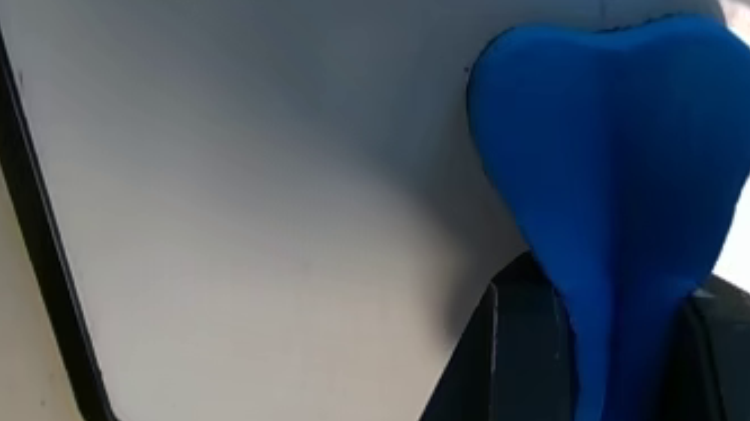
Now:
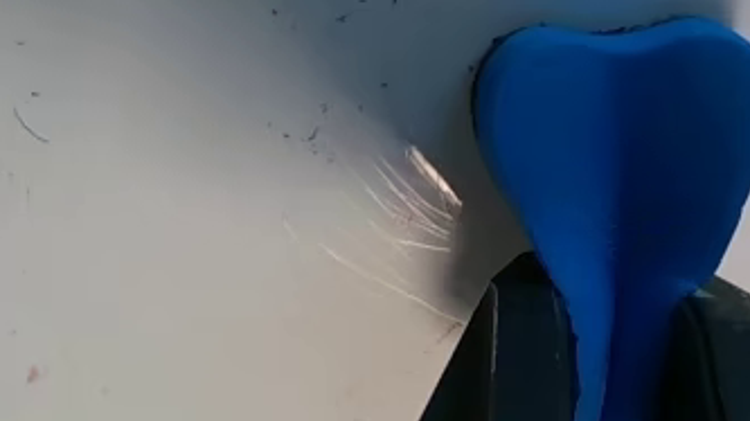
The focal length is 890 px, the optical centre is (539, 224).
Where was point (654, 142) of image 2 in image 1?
moved
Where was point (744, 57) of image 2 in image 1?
on the gripper
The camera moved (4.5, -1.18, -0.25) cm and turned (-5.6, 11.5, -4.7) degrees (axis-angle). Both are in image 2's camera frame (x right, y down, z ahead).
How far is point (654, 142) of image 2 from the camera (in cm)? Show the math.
In image 1: it moved, so can't triangulate
Estimated depth ≈ 10.6 cm
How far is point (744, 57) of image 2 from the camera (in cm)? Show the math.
In image 1: it moves with the camera, so can't triangulate
Estimated depth ≈ 10.3 cm
